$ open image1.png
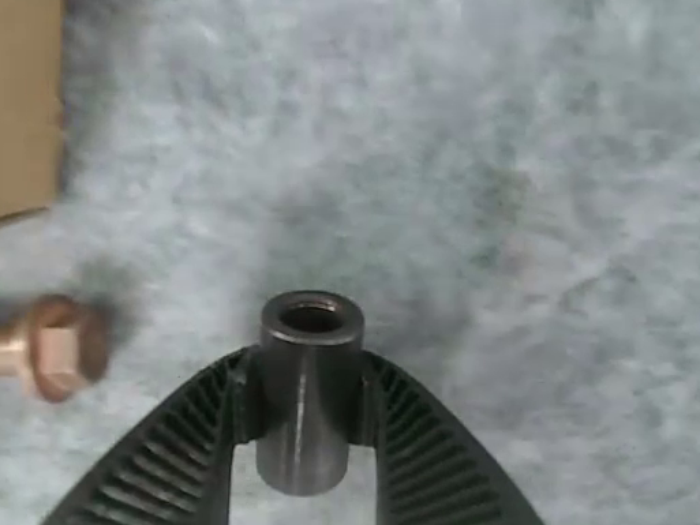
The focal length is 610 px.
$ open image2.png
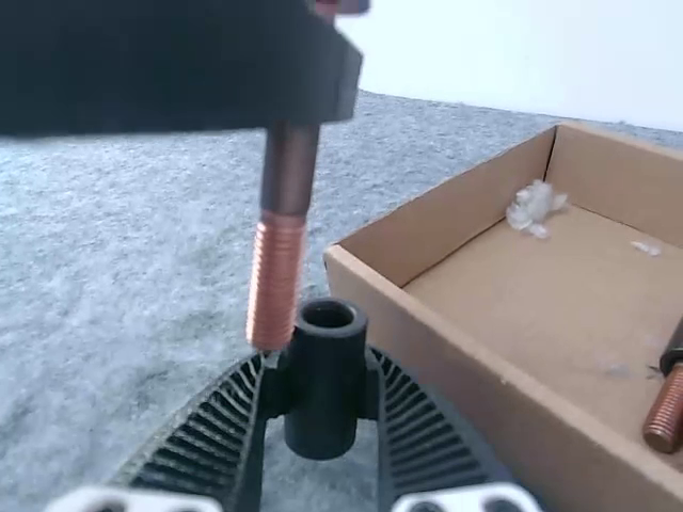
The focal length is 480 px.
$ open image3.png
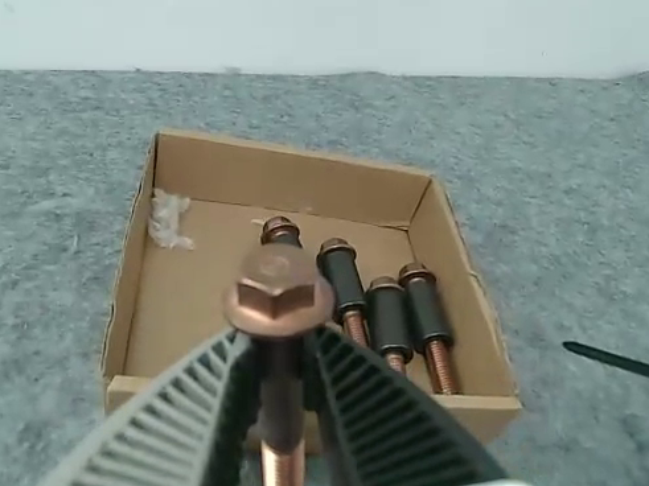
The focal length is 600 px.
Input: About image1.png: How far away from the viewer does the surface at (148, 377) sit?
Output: 0.124 metres
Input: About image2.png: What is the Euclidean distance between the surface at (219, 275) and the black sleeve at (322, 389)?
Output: 0.121 metres
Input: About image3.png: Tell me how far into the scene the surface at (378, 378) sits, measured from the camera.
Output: 0.103 metres
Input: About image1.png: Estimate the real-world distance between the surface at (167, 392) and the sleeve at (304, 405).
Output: 0.034 metres
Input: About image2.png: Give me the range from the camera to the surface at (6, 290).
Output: 0.217 metres
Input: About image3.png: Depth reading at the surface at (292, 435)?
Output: 0.133 metres
